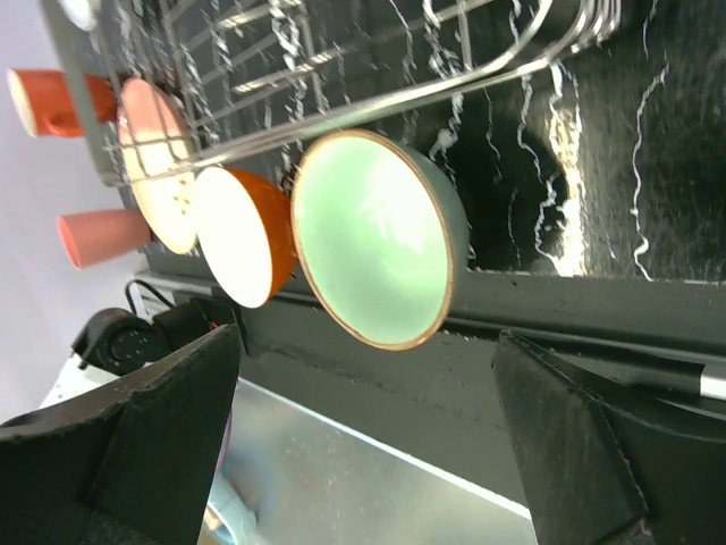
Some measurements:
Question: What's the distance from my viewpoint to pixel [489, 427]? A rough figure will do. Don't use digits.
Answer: Thirty centimetres

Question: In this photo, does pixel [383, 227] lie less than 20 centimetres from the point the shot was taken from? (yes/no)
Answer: No

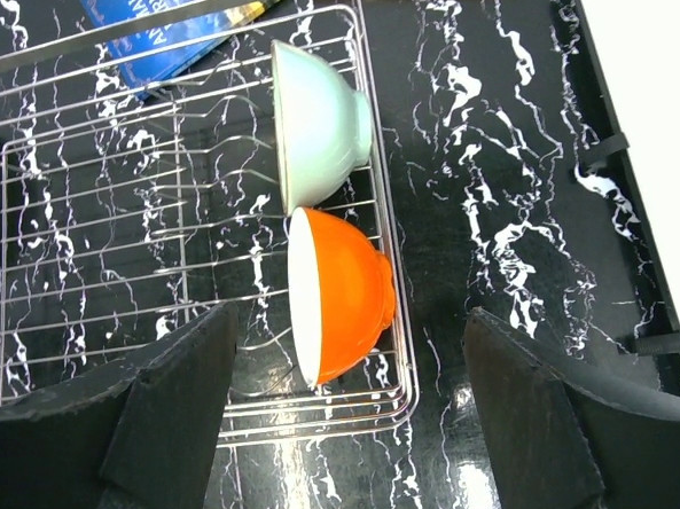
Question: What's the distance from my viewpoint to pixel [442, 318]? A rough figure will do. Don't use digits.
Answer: Thirty-six centimetres

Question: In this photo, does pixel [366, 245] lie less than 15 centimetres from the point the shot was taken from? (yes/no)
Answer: No

